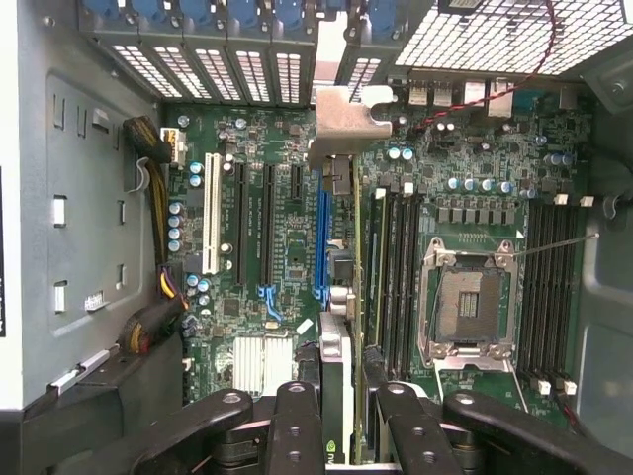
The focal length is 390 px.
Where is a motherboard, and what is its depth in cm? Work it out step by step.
Pixel: (456, 190)
Opposite edges: (170, 252), (581, 257)
Size in pixels = √((581 − 170)² + (257 − 252)²) = 411 px
Actual size ≈ 31.9 cm
Distance = focal length × actual size / size in pixels = 390 × 31.9 / 411 = 30.3 cm
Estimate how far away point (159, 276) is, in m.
0.27
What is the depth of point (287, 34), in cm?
17.9
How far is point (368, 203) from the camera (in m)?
0.29
